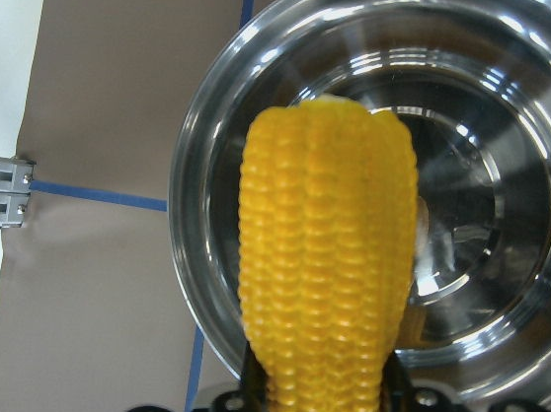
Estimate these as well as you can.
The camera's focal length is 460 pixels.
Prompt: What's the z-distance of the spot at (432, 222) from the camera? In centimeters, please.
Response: 32.8

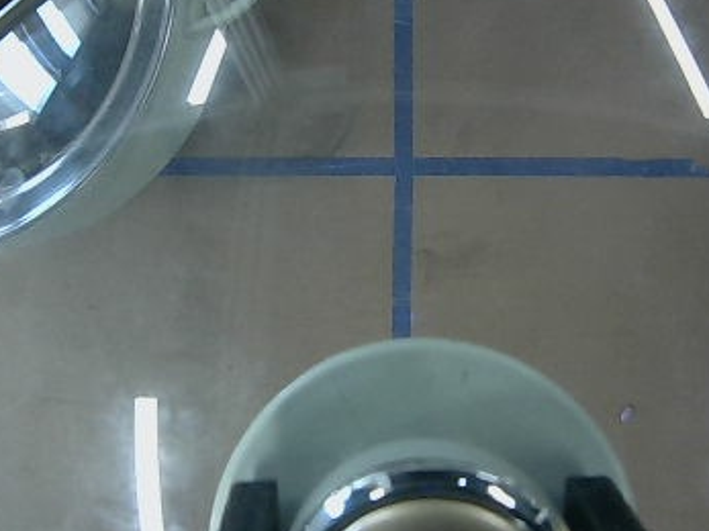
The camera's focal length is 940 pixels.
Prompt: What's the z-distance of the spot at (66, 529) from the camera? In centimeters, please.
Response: 47.6

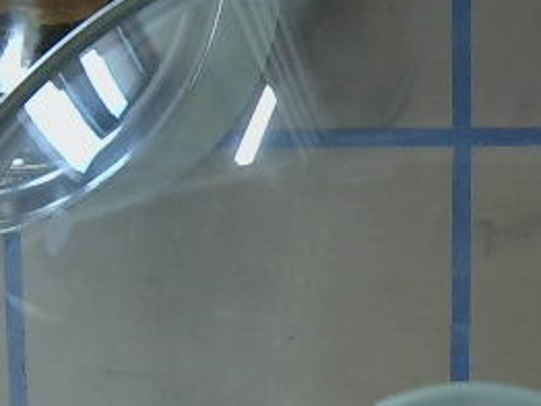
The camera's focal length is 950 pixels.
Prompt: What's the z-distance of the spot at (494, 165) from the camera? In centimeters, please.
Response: 48.3

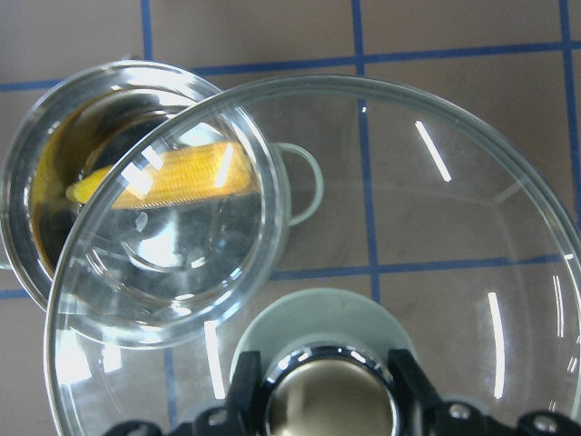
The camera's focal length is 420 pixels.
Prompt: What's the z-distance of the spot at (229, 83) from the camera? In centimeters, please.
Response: 47.9

